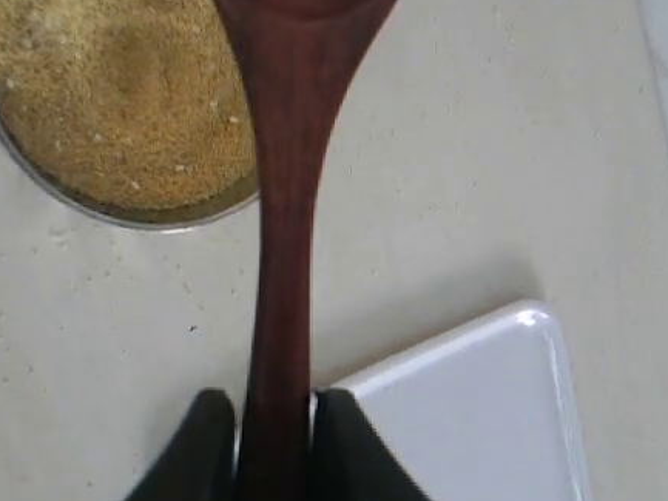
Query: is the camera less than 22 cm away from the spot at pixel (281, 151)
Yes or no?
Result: Yes.
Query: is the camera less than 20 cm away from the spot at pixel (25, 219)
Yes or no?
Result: No.
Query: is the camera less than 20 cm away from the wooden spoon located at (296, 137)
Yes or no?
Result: Yes.
